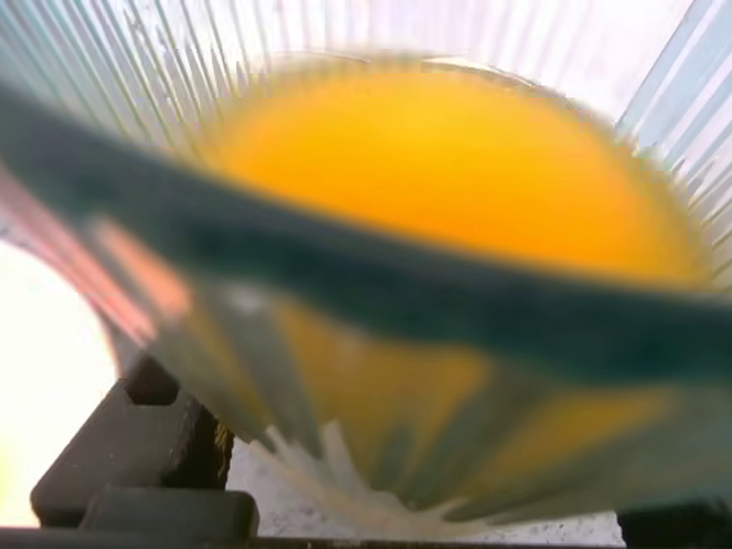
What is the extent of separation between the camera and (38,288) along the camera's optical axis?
18.2 cm

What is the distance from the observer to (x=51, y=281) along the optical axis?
17.7 cm

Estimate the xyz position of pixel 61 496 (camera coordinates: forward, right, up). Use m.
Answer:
(0.063, -0.039, -0.029)

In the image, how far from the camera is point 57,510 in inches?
2.44

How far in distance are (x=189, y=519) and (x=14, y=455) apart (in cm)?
18.9

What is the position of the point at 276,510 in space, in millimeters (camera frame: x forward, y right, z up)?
(221, -40, -106)

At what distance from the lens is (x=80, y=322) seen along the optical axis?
0.179 m

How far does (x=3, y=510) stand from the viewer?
188 mm

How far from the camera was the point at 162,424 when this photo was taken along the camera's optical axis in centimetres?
7.6

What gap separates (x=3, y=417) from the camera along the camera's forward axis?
0.671ft

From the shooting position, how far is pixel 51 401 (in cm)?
20.0

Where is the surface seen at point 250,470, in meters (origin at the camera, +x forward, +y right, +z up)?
(0.228, -0.053, -0.091)

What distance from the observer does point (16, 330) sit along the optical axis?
0.194 metres
